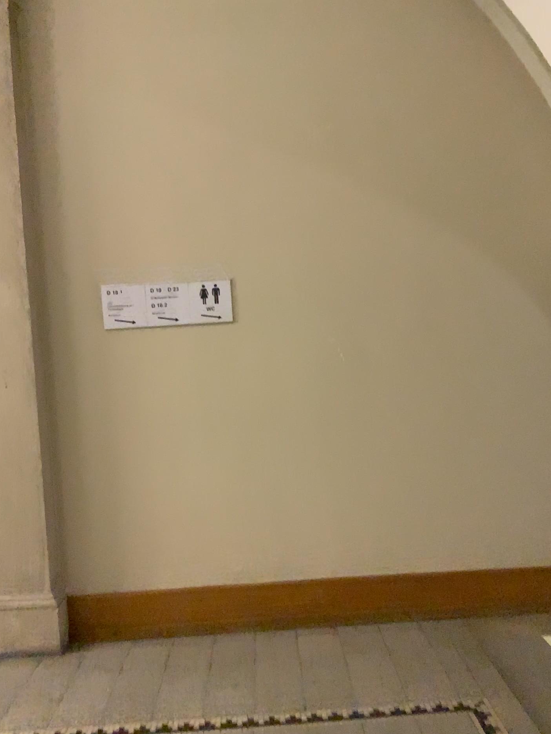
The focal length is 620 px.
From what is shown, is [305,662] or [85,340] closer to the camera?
[305,662]

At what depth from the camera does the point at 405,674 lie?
8.60ft

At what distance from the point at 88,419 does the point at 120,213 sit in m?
1.02

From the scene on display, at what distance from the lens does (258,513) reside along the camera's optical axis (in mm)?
3111

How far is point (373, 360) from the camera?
308cm

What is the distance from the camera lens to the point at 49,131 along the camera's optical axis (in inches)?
118

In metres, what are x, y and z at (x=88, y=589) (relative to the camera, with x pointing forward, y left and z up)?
(3.12, 0.93, -1.11)

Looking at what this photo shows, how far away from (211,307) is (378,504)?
4.20 ft

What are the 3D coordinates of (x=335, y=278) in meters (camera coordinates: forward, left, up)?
(3.05, -0.29, 0.43)

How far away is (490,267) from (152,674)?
8.00ft

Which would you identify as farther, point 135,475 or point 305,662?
point 135,475

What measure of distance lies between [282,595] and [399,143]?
2.29 metres

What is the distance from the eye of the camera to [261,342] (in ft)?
10.0

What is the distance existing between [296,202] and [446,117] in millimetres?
835

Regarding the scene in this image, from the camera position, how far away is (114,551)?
311 centimetres

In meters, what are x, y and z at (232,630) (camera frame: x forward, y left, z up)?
(3.10, 0.21, -1.31)

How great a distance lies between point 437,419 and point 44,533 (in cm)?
198

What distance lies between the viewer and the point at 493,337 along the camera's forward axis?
10.1 feet

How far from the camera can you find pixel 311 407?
308 cm

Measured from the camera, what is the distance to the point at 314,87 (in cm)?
301

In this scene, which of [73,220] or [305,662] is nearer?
[305,662]
